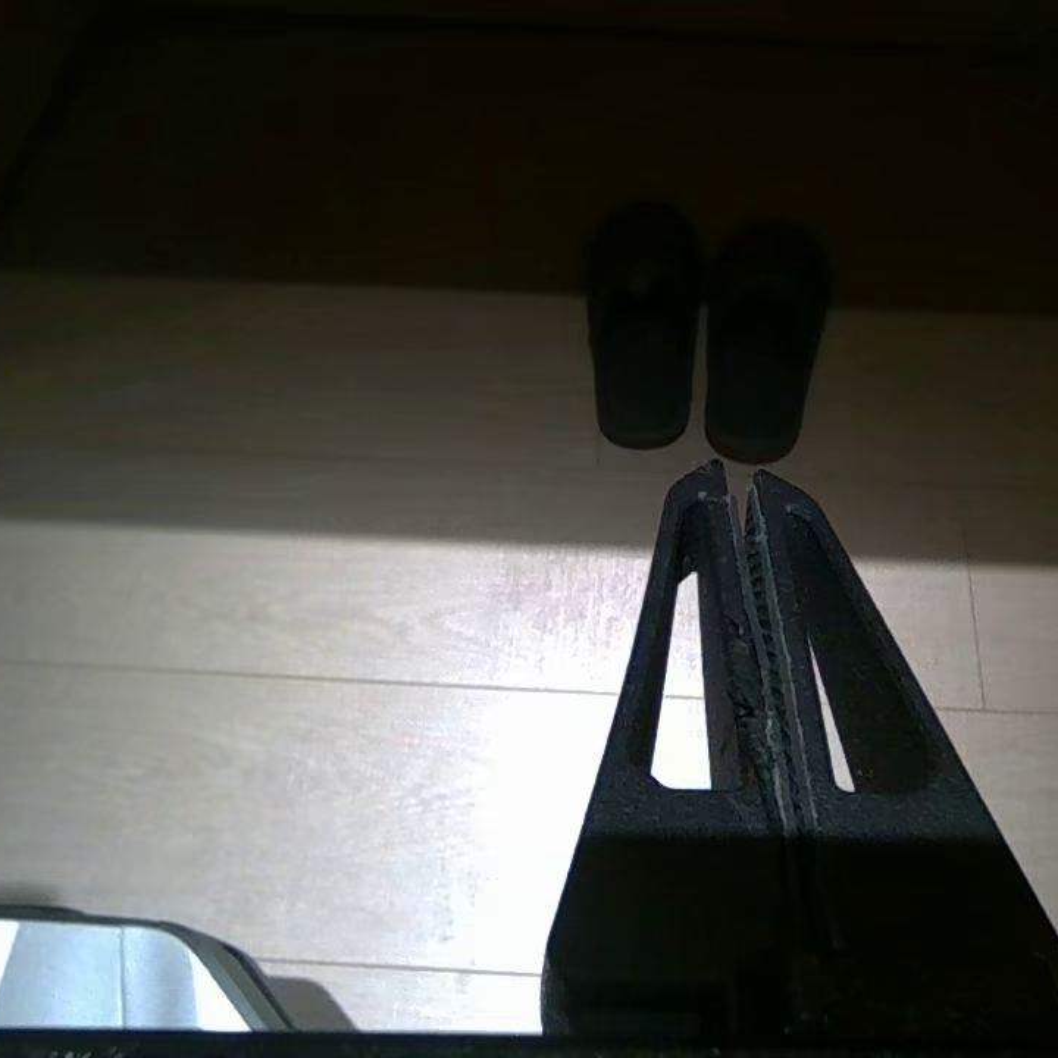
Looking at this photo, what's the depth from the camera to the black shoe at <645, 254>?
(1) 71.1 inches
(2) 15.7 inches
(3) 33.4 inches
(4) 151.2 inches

(3)

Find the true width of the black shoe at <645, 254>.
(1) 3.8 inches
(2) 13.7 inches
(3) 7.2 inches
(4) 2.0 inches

(1)

